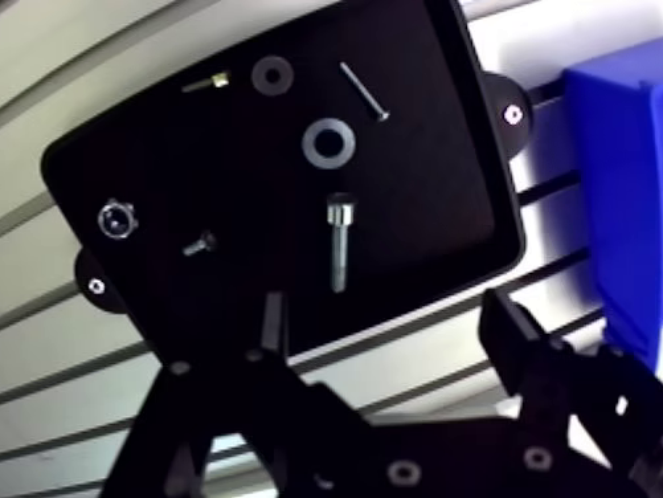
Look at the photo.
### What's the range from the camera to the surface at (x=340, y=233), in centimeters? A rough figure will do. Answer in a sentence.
The surface at (x=340, y=233) sits 24 centimeters from the camera.

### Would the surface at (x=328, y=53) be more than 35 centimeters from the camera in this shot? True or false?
false

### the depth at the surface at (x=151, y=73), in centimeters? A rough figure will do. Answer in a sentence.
In this image, the depth of the surface at (x=151, y=73) is roughly 21 centimeters.

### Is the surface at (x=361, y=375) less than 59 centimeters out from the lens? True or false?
true

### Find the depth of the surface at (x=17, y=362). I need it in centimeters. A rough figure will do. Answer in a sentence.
From the viewpoint of this photo, the surface at (x=17, y=362) is 27 centimeters away.

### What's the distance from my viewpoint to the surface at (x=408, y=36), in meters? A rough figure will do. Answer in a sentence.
The surface at (x=408, y=36) is at a depth of 0.21 meters.

